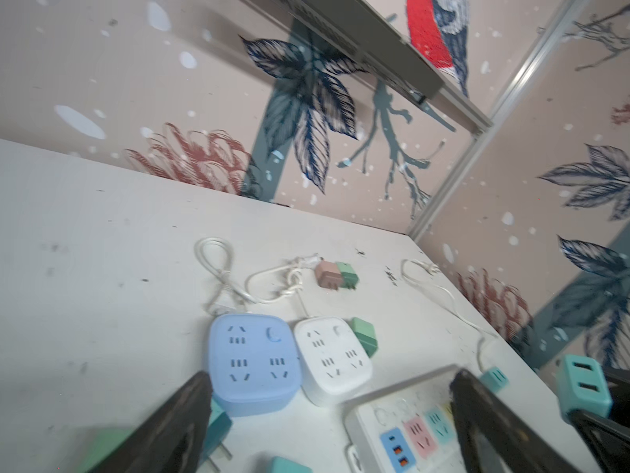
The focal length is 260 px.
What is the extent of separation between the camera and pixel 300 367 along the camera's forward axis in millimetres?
306

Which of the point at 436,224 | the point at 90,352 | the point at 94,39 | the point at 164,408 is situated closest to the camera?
the point at 164,408

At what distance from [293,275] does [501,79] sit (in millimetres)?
821

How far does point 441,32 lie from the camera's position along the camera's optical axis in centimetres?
60.3

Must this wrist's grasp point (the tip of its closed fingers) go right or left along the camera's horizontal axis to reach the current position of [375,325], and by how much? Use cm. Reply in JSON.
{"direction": "right", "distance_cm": 10.4}

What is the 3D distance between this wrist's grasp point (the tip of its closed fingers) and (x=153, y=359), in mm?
254

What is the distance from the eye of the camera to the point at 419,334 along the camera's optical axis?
1.683 ft

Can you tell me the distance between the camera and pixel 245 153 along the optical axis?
59.6 centimetres

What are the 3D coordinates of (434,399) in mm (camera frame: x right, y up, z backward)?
(165, -208, -359)

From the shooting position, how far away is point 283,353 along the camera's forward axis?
1.017ft

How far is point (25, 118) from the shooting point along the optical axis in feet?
1.407

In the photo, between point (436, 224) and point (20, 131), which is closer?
point (20, 131)

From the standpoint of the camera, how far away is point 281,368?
0.967 feet

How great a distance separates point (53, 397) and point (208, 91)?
0.465m

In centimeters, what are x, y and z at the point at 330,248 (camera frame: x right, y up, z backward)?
(3.8, -2.5, -61.8)

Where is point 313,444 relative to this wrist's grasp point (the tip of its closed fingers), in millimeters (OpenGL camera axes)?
(-5, -152, -184)

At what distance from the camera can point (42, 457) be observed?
19.9 cm

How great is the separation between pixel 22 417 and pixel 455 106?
3.083ft

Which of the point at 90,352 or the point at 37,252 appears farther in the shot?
the point at 37,252

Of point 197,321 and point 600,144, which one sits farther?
point 600,144

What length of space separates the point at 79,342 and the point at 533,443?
33.9 centimetres

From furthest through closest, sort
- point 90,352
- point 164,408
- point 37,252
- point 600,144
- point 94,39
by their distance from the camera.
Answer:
point 600,144 → point 94,39 → point 37,252 → point 90,352 → point 164,408

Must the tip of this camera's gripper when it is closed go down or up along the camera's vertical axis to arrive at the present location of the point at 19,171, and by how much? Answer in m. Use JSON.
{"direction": "up", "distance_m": 0.132}

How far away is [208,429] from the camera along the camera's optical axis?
8.96 inches

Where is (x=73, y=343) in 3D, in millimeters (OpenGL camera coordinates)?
(-221, -91, -259)

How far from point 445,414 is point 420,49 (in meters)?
0.691

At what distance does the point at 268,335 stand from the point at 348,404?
0.130 m
